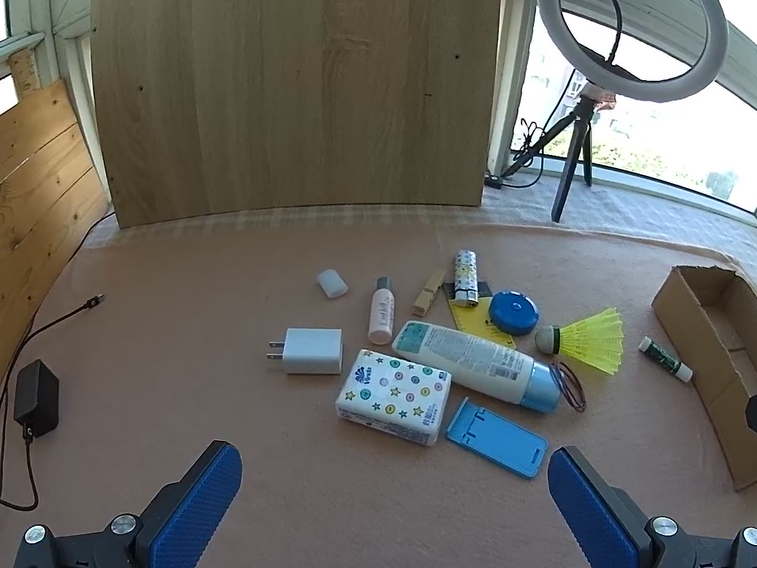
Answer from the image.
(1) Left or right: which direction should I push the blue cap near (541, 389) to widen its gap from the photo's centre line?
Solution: right
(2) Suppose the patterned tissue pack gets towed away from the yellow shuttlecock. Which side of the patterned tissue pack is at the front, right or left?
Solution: left
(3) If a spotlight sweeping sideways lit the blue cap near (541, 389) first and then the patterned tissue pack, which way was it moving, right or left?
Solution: left
